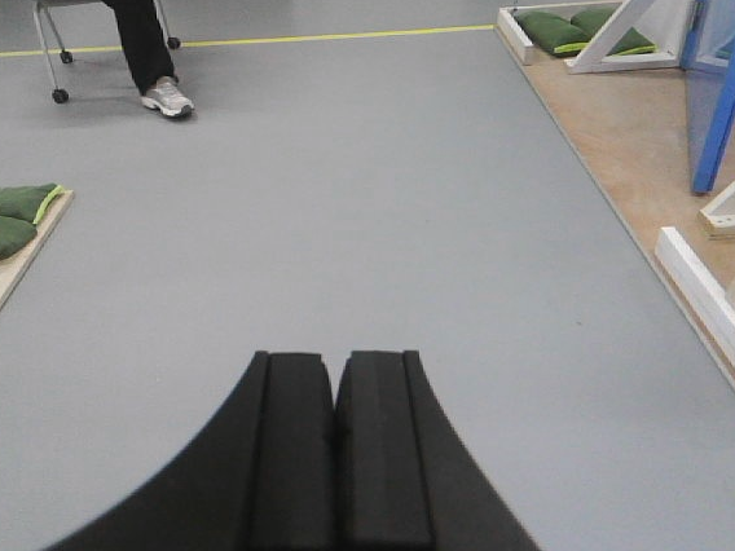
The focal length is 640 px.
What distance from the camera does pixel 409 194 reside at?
187.3 cm

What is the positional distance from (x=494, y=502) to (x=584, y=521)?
1.067 m

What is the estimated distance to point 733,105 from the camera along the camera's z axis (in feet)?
5.186

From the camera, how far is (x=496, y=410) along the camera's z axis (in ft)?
4.077

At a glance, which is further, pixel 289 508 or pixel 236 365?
pixel 236 365

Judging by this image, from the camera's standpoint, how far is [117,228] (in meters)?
1.793

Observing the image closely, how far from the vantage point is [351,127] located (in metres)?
2.239

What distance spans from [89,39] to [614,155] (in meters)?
2.608

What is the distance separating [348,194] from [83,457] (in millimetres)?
1017

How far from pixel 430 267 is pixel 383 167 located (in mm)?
529

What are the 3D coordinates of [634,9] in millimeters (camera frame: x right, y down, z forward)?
(976, -975, 2350)

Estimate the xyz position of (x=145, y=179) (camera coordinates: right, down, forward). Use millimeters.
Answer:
(-712, -309, 2014)

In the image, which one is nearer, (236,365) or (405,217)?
(236,365)

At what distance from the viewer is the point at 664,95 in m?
2.291

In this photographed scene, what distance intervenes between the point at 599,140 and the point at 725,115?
0.472 m

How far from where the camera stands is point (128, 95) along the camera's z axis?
2572 mm

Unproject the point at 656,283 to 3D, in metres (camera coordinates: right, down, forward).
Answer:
(0.661, 0.017, 1.514)

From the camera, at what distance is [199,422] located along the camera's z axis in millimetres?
1227

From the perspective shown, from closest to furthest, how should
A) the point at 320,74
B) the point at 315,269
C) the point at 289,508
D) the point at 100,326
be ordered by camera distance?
the point at 289,508 → the point at 100,326 → the point at 315,269 → the point at 320,74

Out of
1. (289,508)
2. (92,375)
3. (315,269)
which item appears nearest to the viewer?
(289,508)

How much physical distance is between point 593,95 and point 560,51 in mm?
373

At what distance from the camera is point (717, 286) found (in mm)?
1351

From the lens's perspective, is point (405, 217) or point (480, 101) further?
point (480, 101)
